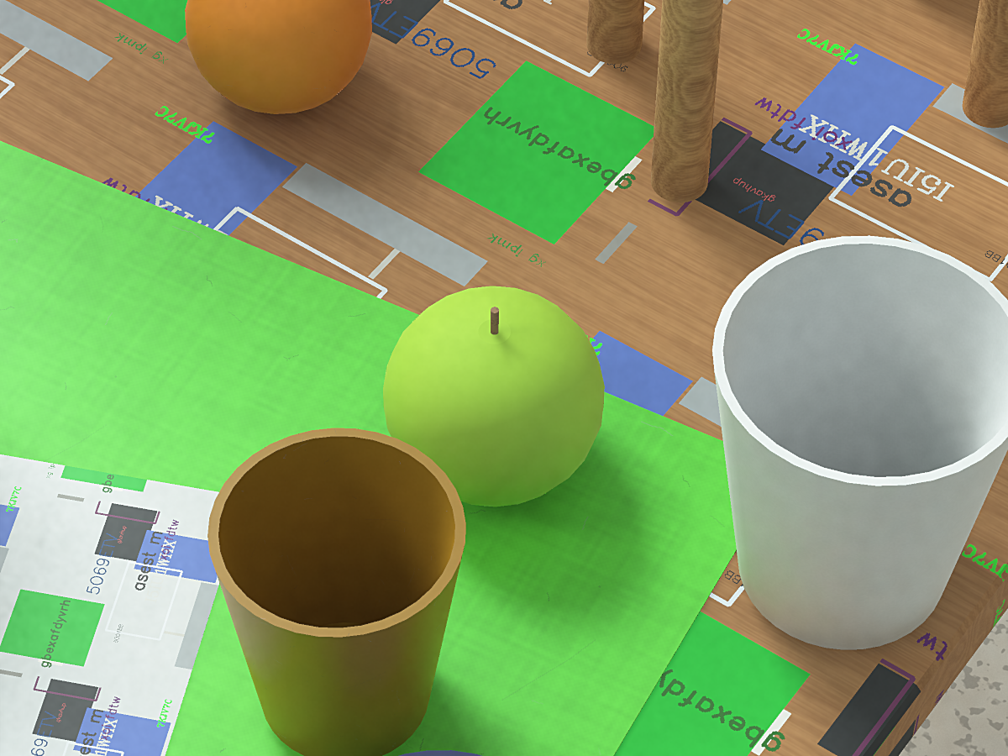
(1) From where this photo was taken, how far away is the cup at pixel x=339, y=568 (centimetres)? Just the number.
Solution: 100.0
(2) How far does the surface at x=339, y=28 lie from the point of view of this shot (centimetres)? Just the number.
Solution: 111.7
(3) Straight-line distance, the cup at pixel x=339, y=568 to the surface at x=665, y=439 (centimetres)? Just the number.
Solution: 12.5
(4) Now find how far the surface at x=433, y=307 is from the surface at x=7, y=706. (Unit: centimetres) Just the number.
Solution: 17.6
